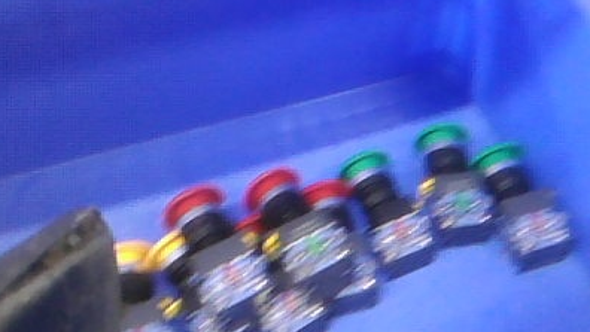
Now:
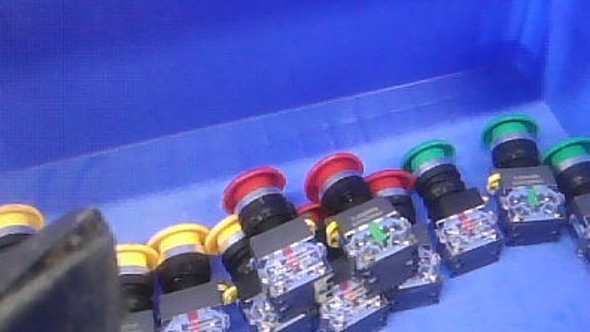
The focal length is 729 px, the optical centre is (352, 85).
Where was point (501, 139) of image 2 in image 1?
[431, 147]
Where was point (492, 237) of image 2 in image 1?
[424, 243]
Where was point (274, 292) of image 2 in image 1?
[215, 308]
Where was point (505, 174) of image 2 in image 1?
[437, 180]
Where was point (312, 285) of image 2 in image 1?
[252, 299]
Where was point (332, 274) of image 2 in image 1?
[273, 287]
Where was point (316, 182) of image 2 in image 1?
[254, 196]
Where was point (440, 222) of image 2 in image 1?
[375, 230]
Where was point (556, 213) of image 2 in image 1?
[484, 217]
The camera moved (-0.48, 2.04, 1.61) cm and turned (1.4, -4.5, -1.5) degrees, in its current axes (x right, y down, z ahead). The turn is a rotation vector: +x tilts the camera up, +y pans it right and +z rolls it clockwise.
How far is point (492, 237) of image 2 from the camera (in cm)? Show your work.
Same point in image 1: (424, 243)
Lens distortion: small
With the camera's turn undone = (424, 243) rotated by (-1.4, 4.5, 1.5) degrees = (478, 266)
Shift in y = 266 - 237 = 29 px
Pixels from centre = 266 - 85 = 181 px
Depth = (focal length × move down - pixels from centre × move ahead) / shift = (729 × 2.04 - 181 × 1.61) / 29 = (1487.16 - 291.41) / 29 = 1195.75 / 29 = 41.2 cm
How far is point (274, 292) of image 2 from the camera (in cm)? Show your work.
Same point in image 1: (215, 308)
Lens distortion: small
With the camera's turn undone = (215, 308) rotated by (-1.4, 4.5, 1.5) degrees = (267, 322)
Shift in y = 322 - 292 = 30 px
Pixels from centre = 322 - 85 = 237 px
Depth = (focal length × move down - pixels from centre × move ahead) / shift = (729 × 2.04 - 237 × 1.61) / 30 = (1487.16 - 381.57) / 30 = 1105.59 / 30 = 36.9 cm
